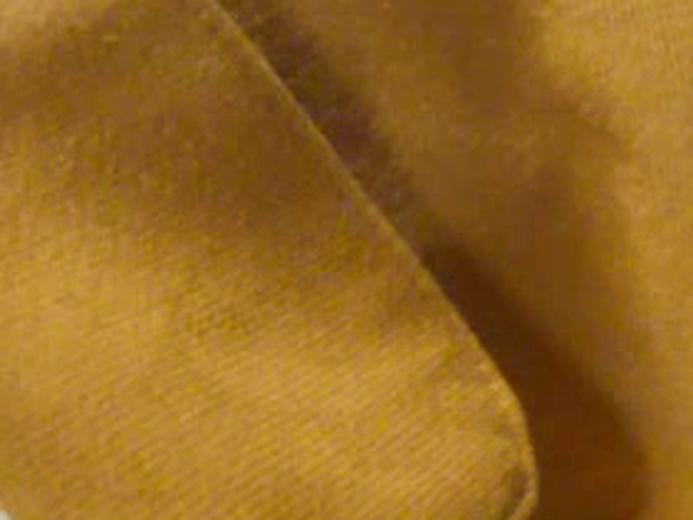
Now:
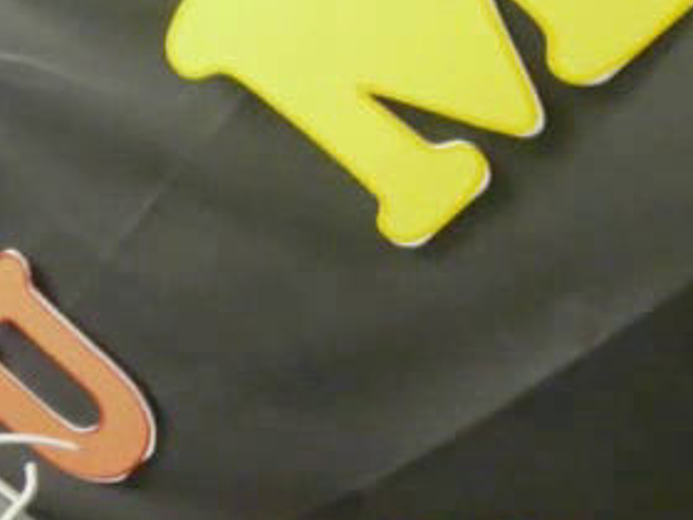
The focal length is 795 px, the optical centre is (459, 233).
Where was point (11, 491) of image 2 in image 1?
out of view
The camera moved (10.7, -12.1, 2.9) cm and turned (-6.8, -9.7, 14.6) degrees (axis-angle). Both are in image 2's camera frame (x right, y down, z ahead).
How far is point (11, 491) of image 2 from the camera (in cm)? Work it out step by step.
In image 1: out of view, so can't triangulate
Depth ≈ 86.3 cm
